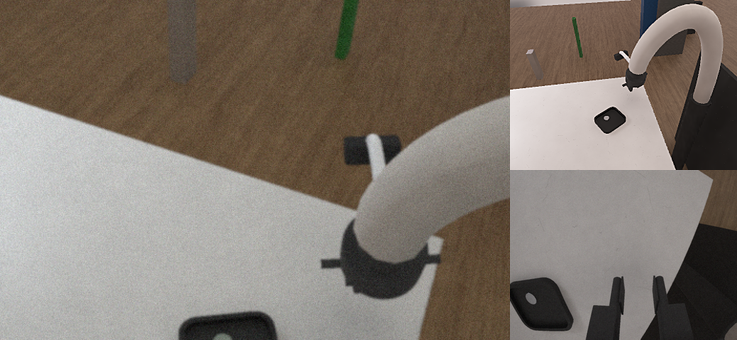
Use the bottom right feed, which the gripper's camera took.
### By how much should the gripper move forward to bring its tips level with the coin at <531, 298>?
0.7 cm

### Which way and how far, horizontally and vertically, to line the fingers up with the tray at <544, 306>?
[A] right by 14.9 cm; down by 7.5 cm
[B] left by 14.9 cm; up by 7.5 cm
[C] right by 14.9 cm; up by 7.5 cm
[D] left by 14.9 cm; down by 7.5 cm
D

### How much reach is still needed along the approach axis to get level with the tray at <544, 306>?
0.7 cm

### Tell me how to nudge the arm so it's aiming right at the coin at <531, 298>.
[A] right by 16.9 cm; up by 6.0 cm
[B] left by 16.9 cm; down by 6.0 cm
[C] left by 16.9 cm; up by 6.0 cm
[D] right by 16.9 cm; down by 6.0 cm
B

